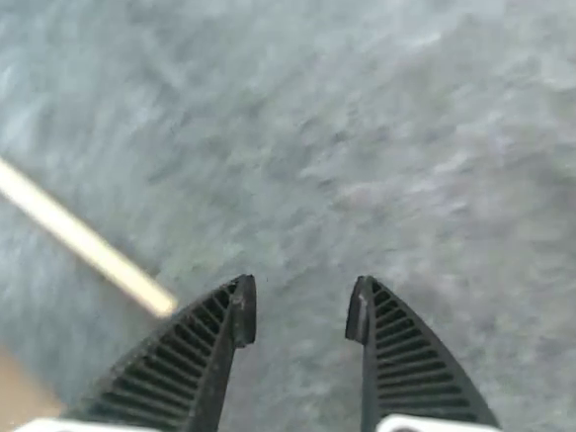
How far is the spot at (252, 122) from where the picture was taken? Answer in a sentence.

Along the camera's viewing axis, the spot at (252, 122) is 13.0 cm out.

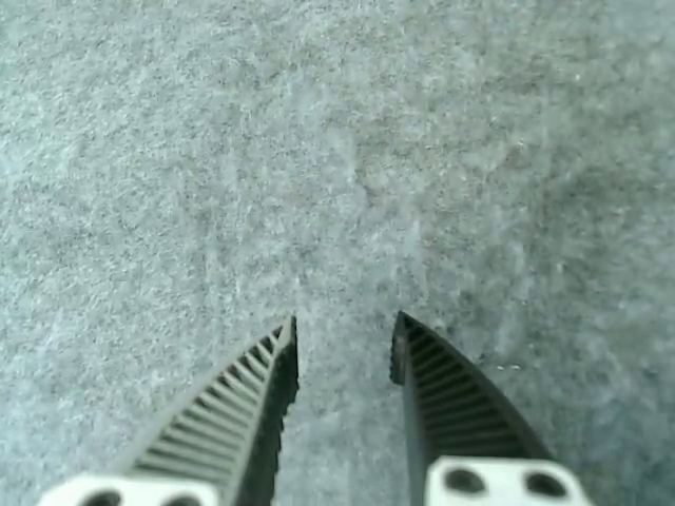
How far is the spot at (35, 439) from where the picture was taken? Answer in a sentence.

Along the camera's viewing axis, the spot at (35, 439) is 18.3 cm out.

